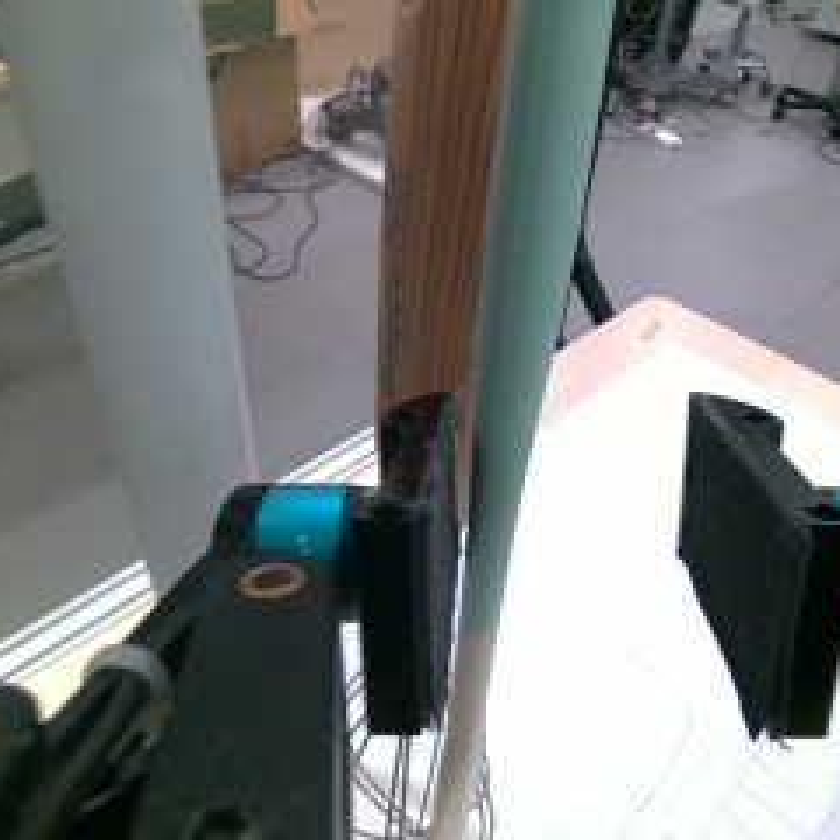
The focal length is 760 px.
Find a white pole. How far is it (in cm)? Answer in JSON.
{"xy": [106, 64], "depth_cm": 7.1}
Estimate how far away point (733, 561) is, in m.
0.090
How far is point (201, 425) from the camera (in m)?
0.102
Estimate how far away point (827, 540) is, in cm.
7.3
